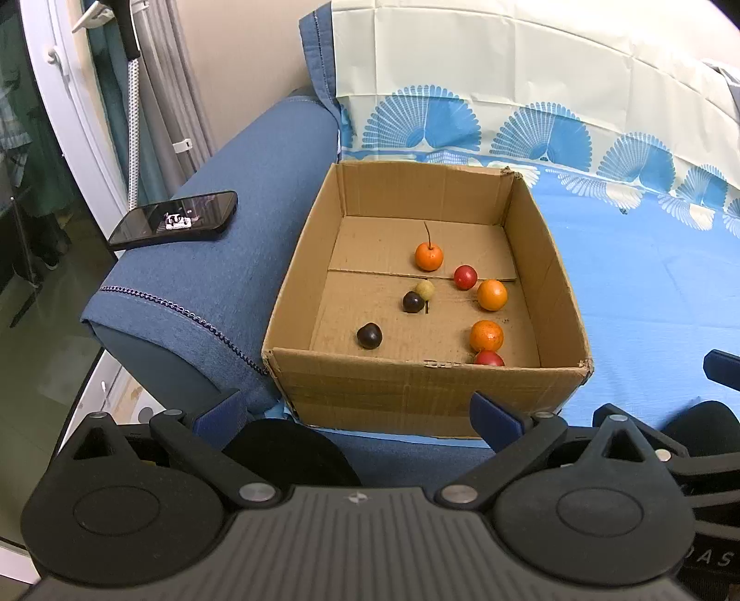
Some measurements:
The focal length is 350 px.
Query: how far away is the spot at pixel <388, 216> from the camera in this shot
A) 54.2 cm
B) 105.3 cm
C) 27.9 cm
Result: A) 54.2 cm
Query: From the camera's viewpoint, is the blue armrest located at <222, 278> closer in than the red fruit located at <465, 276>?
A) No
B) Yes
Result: B) Yes
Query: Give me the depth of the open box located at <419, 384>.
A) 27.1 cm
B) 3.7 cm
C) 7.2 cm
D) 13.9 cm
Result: A) 27.1 cm
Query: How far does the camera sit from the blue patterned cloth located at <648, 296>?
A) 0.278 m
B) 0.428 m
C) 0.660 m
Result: B) 0.428 m
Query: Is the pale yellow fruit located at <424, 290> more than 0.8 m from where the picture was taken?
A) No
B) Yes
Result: A) No
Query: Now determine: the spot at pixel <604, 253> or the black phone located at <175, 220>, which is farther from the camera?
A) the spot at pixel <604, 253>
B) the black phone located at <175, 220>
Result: A) the spot at pixel <604, 253>
